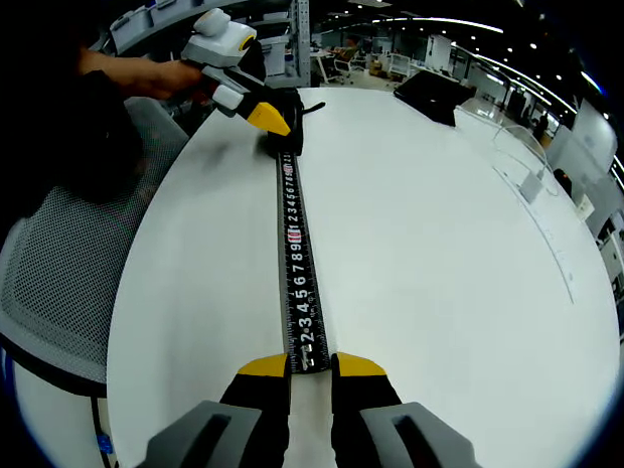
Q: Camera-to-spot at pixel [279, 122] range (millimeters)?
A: 212
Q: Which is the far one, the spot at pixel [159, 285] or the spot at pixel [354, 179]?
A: spot at pixel [354, 179]
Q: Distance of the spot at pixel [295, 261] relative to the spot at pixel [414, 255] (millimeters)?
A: 103
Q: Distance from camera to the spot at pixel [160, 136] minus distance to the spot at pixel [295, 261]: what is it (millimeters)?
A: 134
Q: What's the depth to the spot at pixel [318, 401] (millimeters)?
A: 103
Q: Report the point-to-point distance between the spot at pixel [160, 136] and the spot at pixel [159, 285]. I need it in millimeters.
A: 301
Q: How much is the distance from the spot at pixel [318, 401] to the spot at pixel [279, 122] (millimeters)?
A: 256
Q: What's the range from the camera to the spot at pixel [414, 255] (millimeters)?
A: 171
